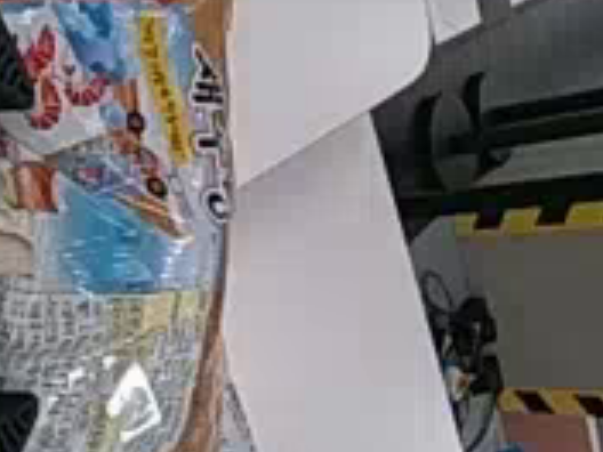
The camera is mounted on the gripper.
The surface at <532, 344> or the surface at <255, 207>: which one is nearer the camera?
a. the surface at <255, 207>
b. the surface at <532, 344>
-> a
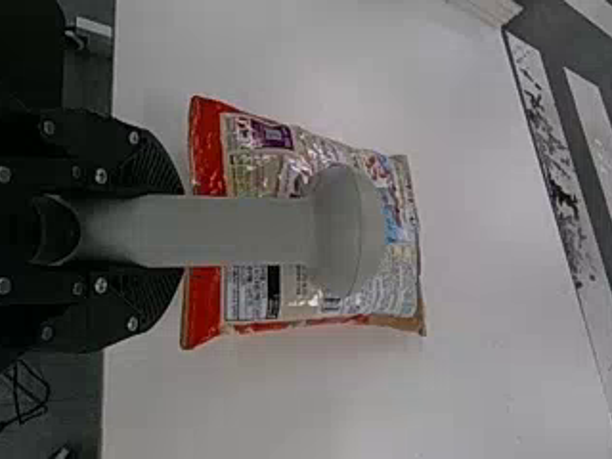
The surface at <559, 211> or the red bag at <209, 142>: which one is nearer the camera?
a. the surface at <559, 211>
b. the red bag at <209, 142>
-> b
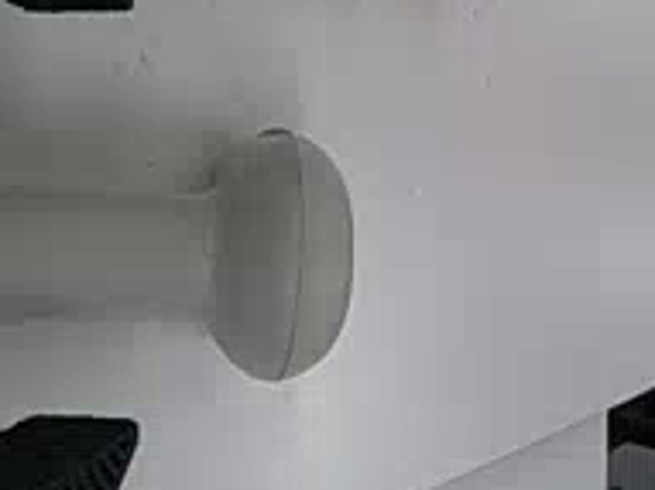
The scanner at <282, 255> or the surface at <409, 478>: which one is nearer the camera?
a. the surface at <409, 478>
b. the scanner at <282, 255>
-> b
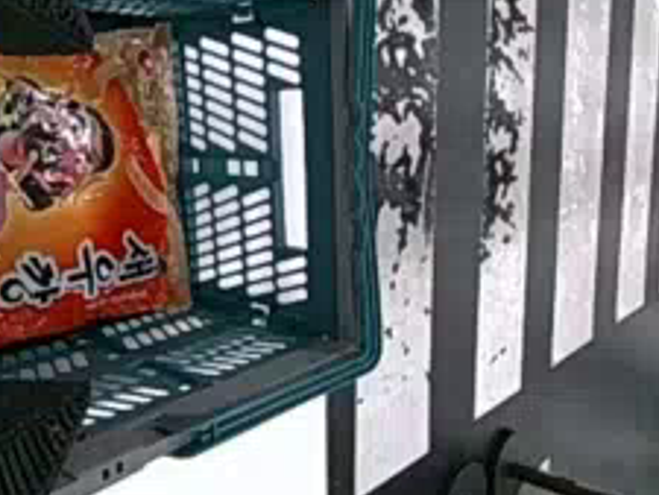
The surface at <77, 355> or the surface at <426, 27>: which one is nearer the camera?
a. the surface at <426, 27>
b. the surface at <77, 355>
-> b
